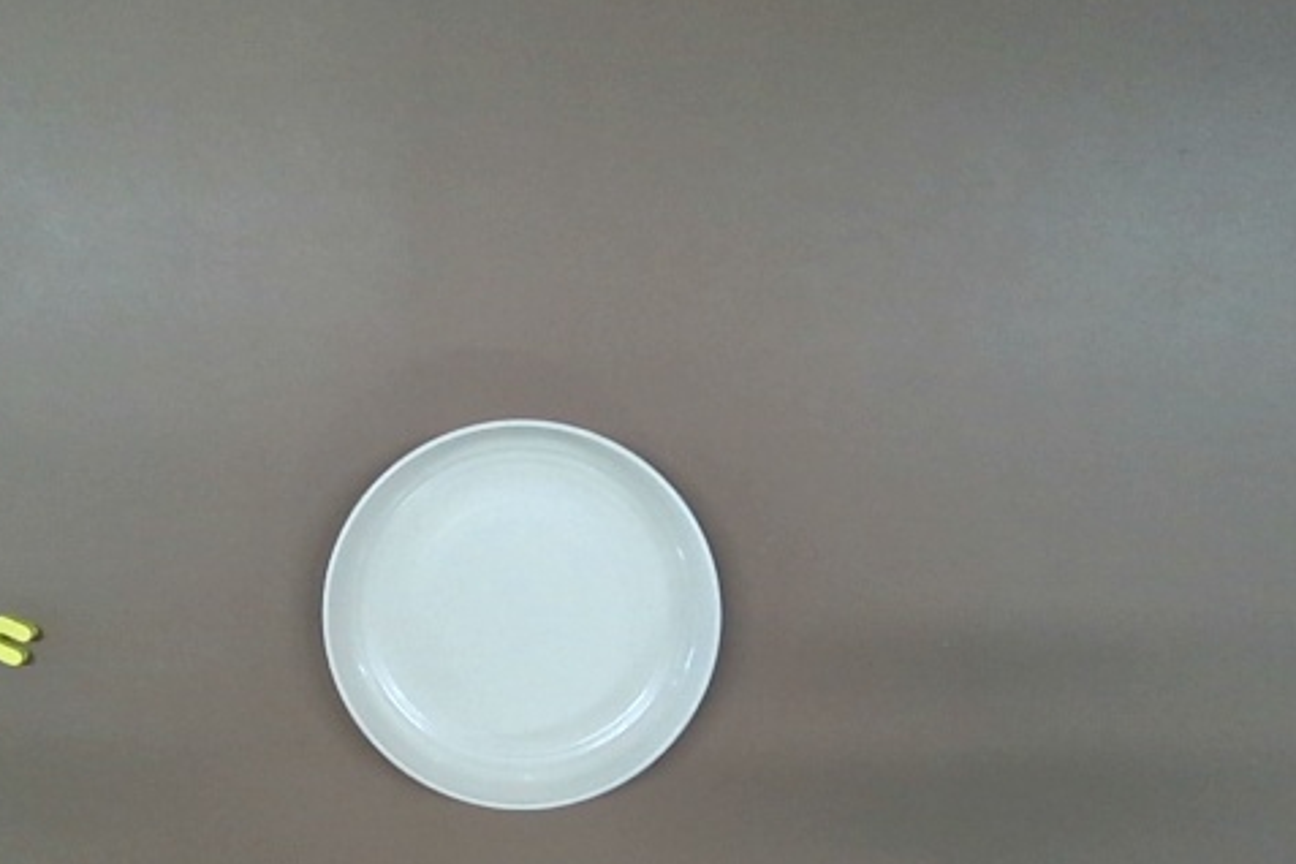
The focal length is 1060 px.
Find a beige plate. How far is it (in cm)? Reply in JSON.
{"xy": [520, 612], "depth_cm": 54.2}
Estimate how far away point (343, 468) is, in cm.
53.8
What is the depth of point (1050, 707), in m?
0.547
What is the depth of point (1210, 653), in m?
0.541
